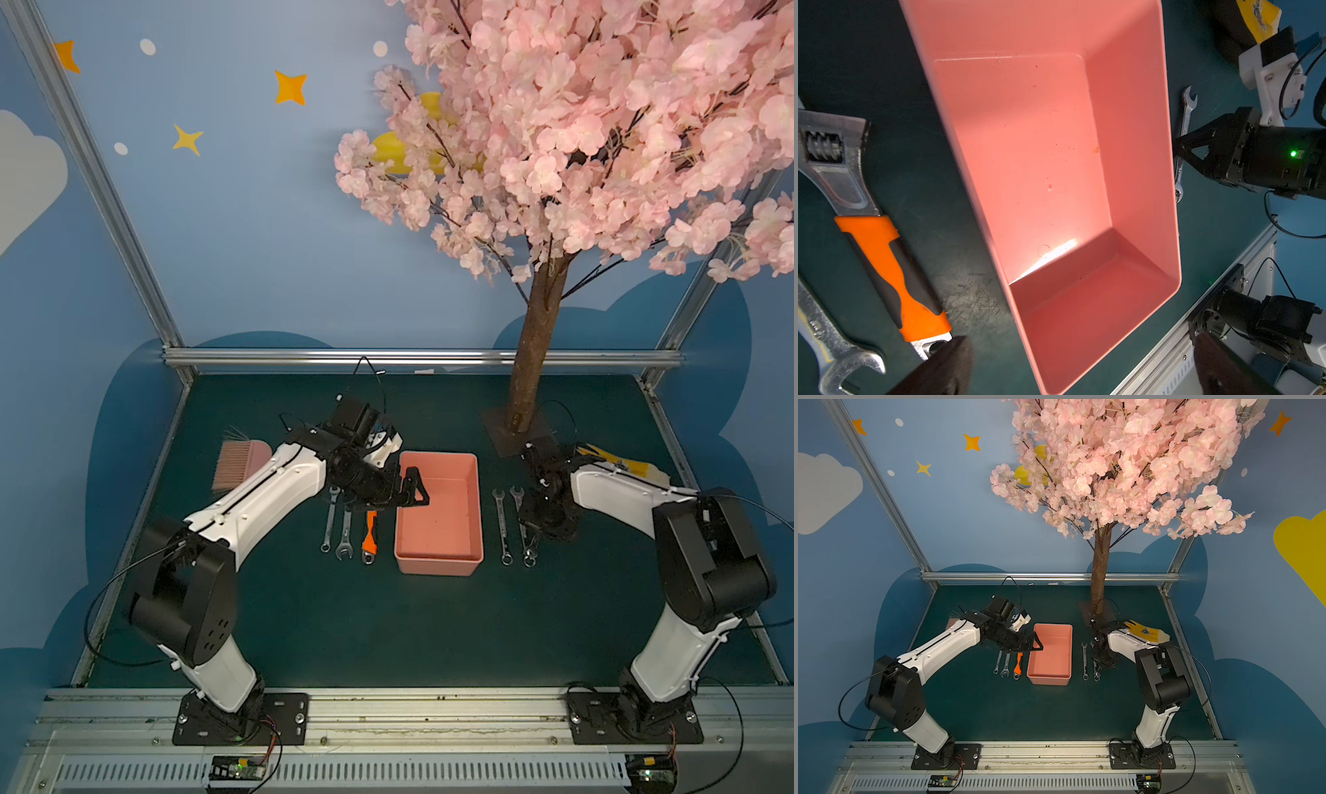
(1) State the lateral offset of the orange-handled adjustable wrench located at x=892, y=270 with respect to the gripper tips. [inches]
Solution: 5.1 inches to the left
(2) In the approach direction, what's the distance between the fingertips and the orange-handled adjustable wrench located at x=892, y=270 (inches)?
Solution: 2.1 inches
